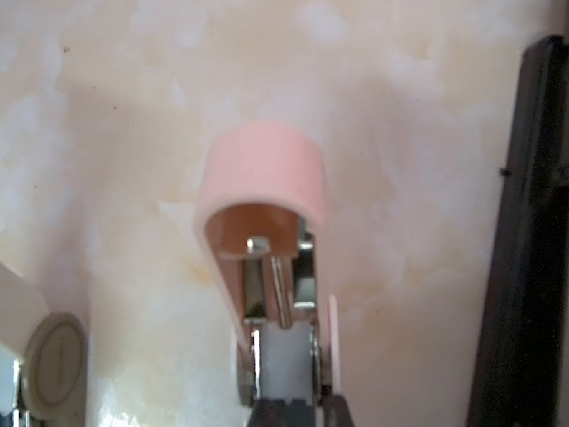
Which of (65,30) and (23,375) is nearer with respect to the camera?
(23,375)

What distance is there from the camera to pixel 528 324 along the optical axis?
0.11 meters

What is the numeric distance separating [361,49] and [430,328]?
8.5cm

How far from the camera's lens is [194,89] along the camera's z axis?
0.14 meters

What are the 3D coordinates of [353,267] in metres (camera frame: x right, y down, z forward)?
(0.021, 0.015, 0.129)

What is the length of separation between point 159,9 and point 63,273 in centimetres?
8.9

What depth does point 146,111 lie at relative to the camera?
5.50 inches

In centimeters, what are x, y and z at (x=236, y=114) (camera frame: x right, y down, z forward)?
(-1.6, -3.1, 13.7)

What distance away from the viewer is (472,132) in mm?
129

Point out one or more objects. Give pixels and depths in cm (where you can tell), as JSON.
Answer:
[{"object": "pink stapler", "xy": [263, 184]}, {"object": "beige stapler", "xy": [5, 326], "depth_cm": 10.4}]

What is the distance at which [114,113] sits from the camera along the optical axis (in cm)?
14.1

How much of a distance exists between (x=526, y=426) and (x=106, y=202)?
0.14m

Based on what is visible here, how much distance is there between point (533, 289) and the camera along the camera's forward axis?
0.12m

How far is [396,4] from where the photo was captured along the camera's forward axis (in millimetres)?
135

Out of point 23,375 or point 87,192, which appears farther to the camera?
point 87,192

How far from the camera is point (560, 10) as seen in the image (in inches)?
5.12

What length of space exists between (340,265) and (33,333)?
85 millimetres
